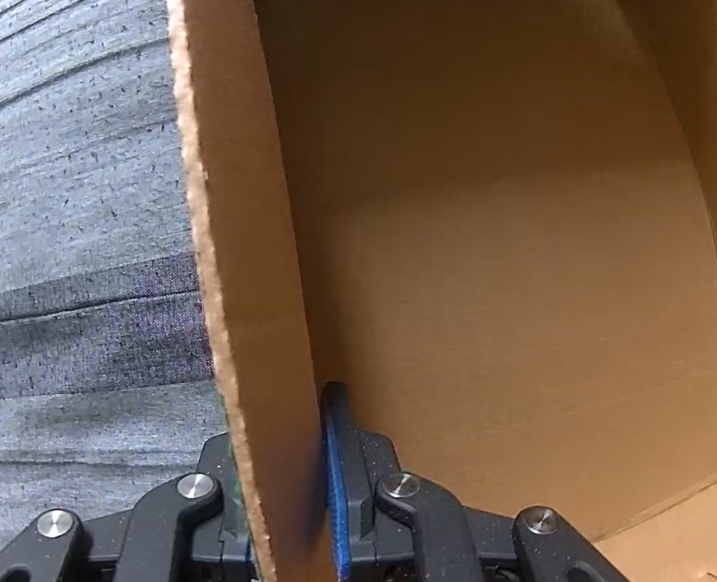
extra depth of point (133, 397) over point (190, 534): 4 in
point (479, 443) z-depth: 7 in
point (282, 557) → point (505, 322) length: 5 in
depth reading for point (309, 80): 7 in
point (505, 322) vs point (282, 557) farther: point (505, 322)
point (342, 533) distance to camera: 3 in
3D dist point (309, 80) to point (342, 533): 7 in
